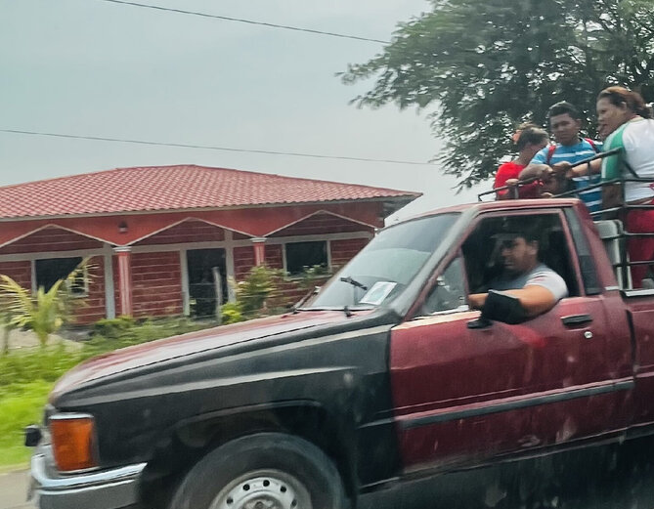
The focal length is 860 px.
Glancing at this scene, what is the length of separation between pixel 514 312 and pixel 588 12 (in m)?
15.0

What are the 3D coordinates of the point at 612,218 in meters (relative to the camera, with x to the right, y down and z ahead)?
(1.77, -0.22, 5.19)

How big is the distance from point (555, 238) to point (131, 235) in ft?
61.5

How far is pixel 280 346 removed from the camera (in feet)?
12.9

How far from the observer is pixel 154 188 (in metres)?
25.6

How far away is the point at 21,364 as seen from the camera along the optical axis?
40.6 feet

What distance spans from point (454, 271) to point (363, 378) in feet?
2.64

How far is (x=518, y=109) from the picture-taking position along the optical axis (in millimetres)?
18383

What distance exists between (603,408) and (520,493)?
0.80m

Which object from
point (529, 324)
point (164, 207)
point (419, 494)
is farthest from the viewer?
point (164, 207)

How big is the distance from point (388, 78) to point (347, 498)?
1630cm

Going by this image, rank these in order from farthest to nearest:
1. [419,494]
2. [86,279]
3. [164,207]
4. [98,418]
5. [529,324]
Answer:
[164,207] > [86,279] > [419,494] > [529,324] > [98,418]

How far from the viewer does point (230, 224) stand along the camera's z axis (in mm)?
22988

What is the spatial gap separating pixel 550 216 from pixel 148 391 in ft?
7.70

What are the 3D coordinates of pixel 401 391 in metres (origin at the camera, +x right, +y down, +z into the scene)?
(0.35, 0.64, 4.01)

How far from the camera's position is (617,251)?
190 inches

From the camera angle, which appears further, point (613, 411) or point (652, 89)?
point (652, 89)

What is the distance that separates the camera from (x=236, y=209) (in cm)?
2296

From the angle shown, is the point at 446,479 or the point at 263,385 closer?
the point at 263,385

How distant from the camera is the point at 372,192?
78.7 ft

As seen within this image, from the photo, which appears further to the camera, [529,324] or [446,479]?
[446,479]

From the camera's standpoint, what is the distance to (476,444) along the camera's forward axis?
4.15 metres

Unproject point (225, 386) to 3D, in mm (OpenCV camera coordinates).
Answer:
(-429, 564, 3767)
